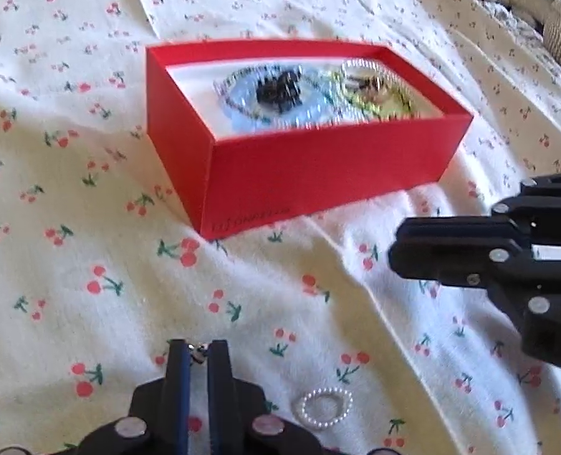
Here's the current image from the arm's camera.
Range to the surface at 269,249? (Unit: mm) Approximately 181 millimeters.
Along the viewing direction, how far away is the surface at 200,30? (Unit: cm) It's 29.4 centimeters away.
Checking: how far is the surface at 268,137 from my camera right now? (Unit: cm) 14.4 centimeters or so.
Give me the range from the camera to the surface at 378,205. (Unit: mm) Estimated at 218 millimeters.
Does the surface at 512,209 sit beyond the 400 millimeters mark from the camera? no
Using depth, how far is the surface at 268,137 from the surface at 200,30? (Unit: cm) Estimated: 21.0 centimeters.
